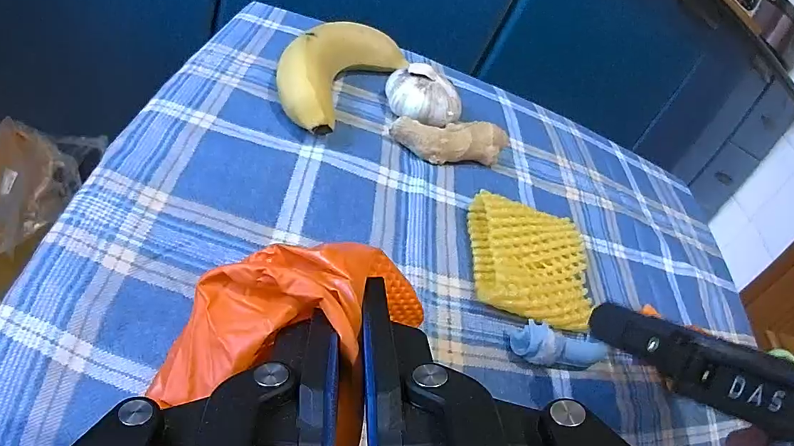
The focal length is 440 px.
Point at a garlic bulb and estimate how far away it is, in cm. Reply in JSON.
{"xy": [422, 97], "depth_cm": 29.3}
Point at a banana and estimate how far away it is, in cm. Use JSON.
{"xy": [323, 72], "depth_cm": 27.5}
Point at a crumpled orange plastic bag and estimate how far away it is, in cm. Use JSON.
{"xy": [252, 314], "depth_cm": 10.0}
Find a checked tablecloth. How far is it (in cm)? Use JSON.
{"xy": [223, 186], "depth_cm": 21.5}
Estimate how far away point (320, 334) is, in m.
0.093
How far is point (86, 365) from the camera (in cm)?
12.9
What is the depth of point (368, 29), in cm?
33.2
